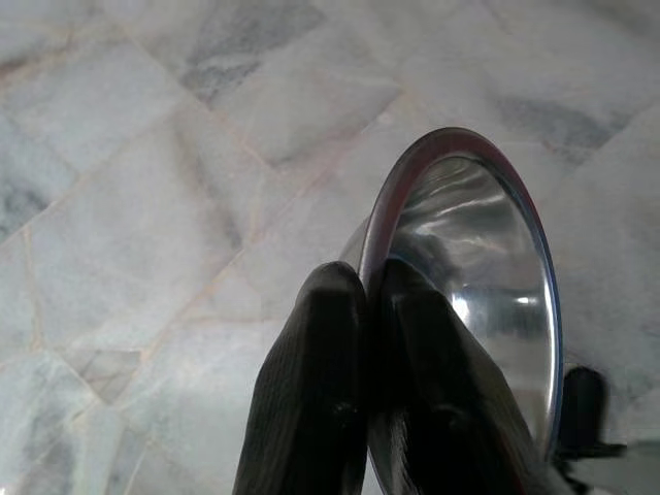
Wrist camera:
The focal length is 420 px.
1. What's the depth of the surface at 215,377 in this frame? (Unit: centimeters) No need to be exact. Use a full sentence.
From the lens, the surface at 215,377 is about 66 cm away.
2. Let me know the depth of the surface at 174,117. (Unit: centimeters) No need to be exact. Use a full sentence.
Seen from the camera, the surface at 174,117 lies at a depth of 71 cm.
3. Camera-to-surface at 190,386 range? (Unit: centimeters) No need to be exact. Use a full sentence.
The z-distance from the camera to the surface at 190,386 is 67 cm.
4. Estimate the camera's range to the surface at 39,352. (Unit: centimeters) No need to be exact. Use a full sentence.
In this image, the depth of the surface at 39,352 is roughly 68 cm.
